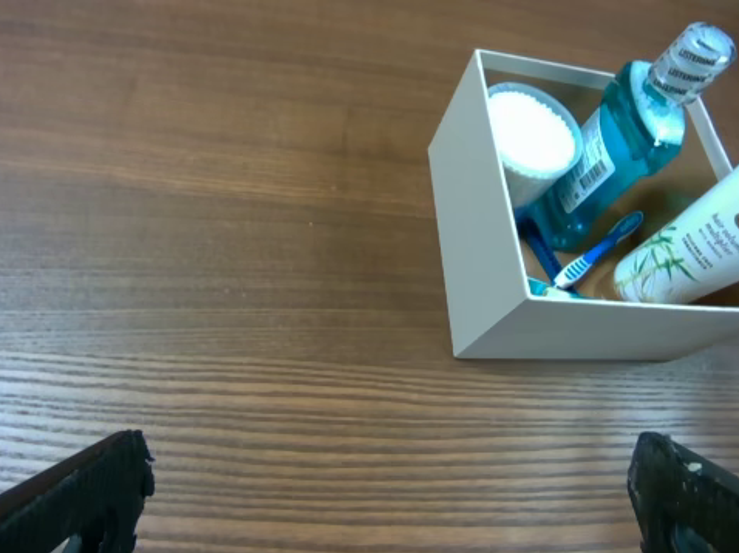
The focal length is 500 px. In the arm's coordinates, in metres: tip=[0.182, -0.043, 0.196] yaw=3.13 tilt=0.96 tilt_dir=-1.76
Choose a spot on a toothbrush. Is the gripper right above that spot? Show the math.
Toothbrush: pixel (571, 272)
Where the gripper would land: (296, 509)
Offset right in the image ≈ 0.184 m
Offset up in the image ≈ 0.162 m
Image right, in the arm's axes = (cos(yaw), sin(yaw)) = (cos(3.13), sin(3.13)) = (-1.000, 0.012)
Image up, in the arm's axes = (-sin(yaw), cos(yaw)) = (-0.012, -1.000)
Move = offset right × image right + offset up × image up = 0.184 × (-1.000, 0.012) + 0.162 × (-0.012, -1.000) = (-0.186, -0.160) m
Target = tip + move = (0.182, -0.043) + (-0.186, -0.160) = (-0.004, -0.203) m
Distance to move = √((-0.186)² + (-0.160)²) = 0.245 m
Lined up (within 0.02 m)? 0.245 ≥ 0.02, so no
